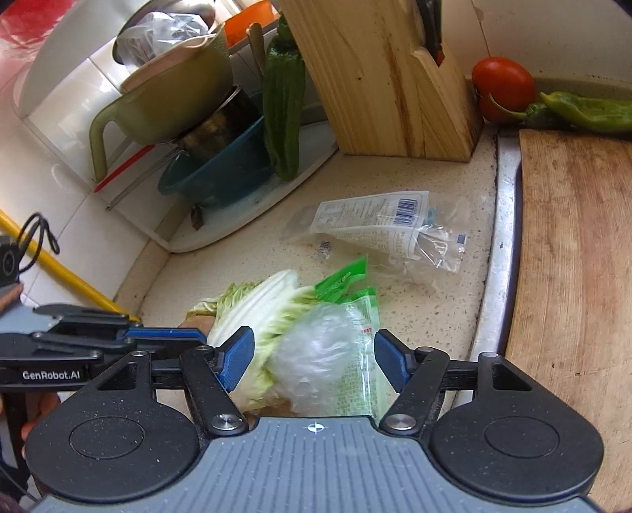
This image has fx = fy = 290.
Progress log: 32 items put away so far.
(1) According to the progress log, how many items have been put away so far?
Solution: 32 items
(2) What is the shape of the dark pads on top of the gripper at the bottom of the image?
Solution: Round, like discs
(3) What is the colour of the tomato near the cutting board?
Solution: Red
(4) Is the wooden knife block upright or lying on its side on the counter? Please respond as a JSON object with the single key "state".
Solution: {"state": "upright"}
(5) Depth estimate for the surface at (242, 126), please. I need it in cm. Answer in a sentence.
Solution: The surface at (242, 126) sits 33.3 centimetres from the camera.
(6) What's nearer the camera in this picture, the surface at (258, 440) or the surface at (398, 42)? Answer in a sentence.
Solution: Measured from the camera, the closer of the surface at (258, 440) and the surface at (398, 42) is the surface at (258, 440).
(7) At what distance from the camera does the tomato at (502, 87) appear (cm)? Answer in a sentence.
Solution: Measured from the camera, the tomato at (502, 87) is 18.3 centimetres away.
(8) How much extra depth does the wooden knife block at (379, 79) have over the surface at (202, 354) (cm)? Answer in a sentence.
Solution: Compared with the surface at (202, 354), the wooden knife block at (379, 79) is farther from the lens by 11.7 centimetres.
